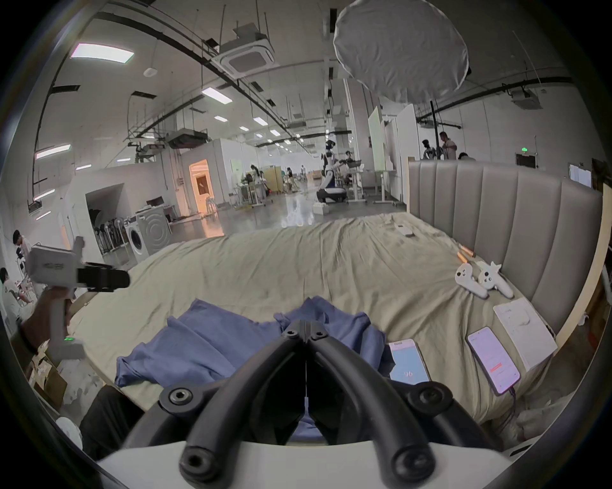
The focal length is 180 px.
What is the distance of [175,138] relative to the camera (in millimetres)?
4788

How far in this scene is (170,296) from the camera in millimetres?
549

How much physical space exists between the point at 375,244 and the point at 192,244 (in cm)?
121.6

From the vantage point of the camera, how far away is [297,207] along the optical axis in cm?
453.5

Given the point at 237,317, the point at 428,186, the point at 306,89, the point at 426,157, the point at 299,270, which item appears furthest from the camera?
the point at 306,89

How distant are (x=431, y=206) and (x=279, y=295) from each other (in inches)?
33.70

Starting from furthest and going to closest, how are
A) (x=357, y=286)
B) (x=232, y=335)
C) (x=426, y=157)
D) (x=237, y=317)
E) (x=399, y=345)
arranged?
(x=426, y=157), (x=357, y=286), (x=237, y=317), (x=232, y=335), (x=399, y=345)

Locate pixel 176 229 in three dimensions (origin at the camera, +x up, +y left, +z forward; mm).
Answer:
(512, 4301, 4967)

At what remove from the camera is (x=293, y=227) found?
1149mm

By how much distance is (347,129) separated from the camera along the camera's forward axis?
247.51 inches

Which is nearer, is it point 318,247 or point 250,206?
point 318,247

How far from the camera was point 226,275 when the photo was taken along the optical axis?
66.6 centimetres

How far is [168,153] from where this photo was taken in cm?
550.9

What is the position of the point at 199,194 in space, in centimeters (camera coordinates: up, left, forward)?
(219.6, 463.9, 677.9)

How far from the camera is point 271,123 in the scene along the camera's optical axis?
651.0cm

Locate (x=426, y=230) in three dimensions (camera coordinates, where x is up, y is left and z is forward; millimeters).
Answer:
(72, -597, 768)

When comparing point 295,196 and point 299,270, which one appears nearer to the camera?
point 299,270

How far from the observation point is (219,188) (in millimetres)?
6660

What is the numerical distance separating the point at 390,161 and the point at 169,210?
7.967 metres

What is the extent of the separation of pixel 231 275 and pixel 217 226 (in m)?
3.949

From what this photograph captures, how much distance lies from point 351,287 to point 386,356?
243mm

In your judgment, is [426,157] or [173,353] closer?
[173,353]

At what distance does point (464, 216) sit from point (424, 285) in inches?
15.27
